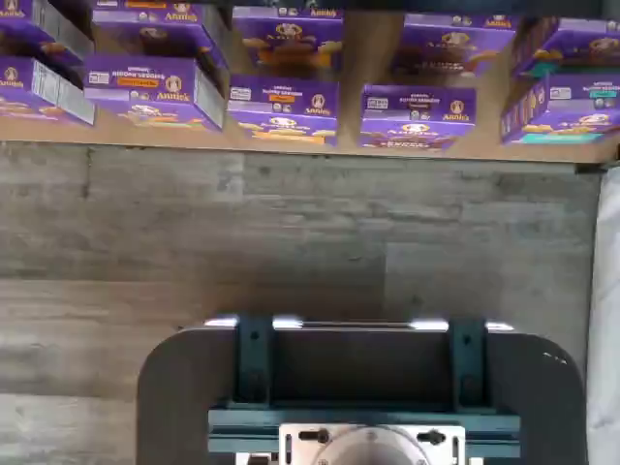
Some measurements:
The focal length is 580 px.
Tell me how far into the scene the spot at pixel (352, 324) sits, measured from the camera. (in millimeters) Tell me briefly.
About 724 mm.
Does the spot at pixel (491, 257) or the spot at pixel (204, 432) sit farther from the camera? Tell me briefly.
the spot at pixel (491, 257)
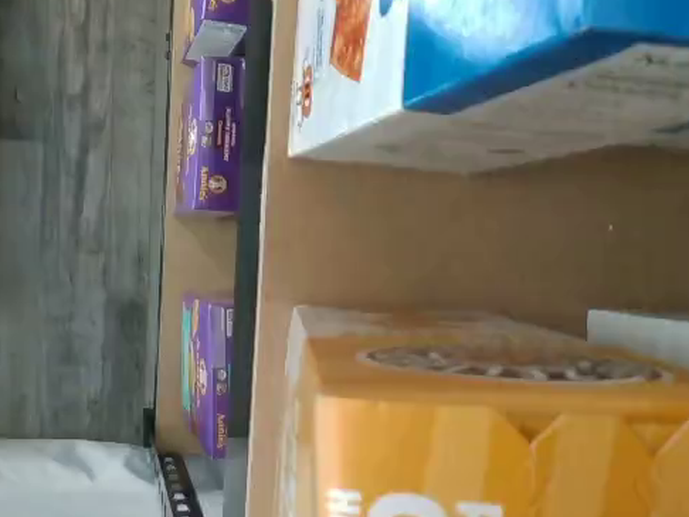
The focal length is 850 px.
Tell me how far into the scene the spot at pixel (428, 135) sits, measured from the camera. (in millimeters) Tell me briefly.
About 236 mm.
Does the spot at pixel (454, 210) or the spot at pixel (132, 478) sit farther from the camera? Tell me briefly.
the spot at pixel (132, 478)
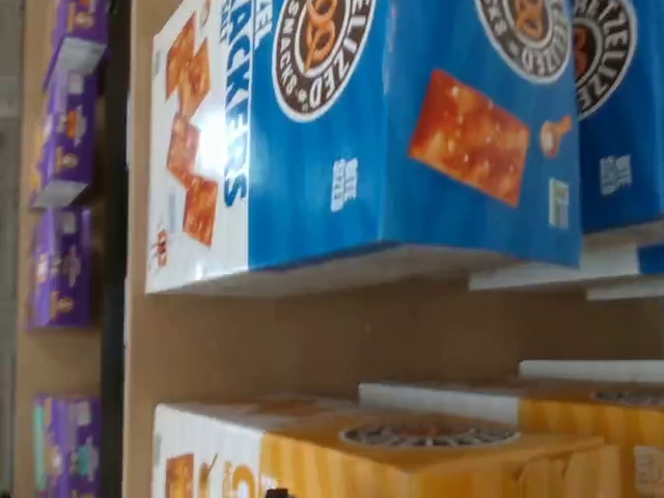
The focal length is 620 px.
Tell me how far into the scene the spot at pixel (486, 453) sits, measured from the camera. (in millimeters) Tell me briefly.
About 151 mm.
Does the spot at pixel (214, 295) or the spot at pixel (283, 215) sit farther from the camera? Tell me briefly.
the spot at pixel (214, 295)
